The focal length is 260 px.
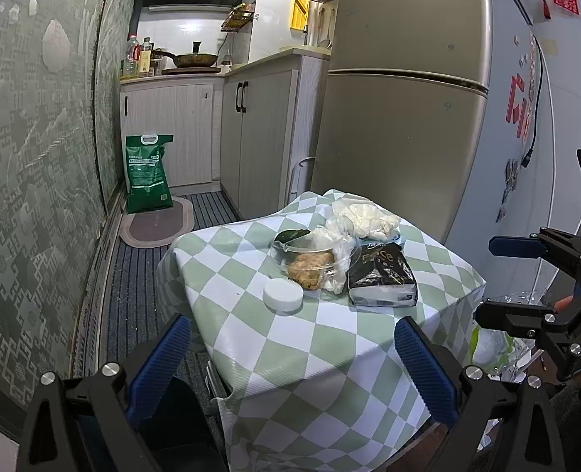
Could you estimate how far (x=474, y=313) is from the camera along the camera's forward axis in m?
0.12

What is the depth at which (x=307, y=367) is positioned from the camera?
134mm

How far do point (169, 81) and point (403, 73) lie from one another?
4.086 ft

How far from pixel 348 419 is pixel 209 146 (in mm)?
1497

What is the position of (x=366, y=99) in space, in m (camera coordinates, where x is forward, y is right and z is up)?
(0.445, 0.153, 0.277)

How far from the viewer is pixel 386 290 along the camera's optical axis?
17.6cm

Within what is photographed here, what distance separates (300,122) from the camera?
0.63 meters

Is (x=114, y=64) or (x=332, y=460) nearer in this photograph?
(x=332, y=460)

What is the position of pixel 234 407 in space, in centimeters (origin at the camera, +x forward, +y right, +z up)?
(11.6, -3.2, -9.5)

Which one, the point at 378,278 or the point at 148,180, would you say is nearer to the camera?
the point at 378,278

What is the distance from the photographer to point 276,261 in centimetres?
24.0

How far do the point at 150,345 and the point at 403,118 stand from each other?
45.9 cm

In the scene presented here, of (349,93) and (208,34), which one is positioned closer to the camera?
(349,93)

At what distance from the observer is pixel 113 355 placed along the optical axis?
520mm

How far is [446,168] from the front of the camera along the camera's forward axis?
1.079 ft

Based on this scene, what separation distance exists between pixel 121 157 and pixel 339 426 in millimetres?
1577

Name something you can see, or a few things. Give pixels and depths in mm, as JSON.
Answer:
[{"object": "white lid", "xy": [283, 296], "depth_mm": 185}]

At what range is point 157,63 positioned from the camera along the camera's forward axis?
44.04 inches
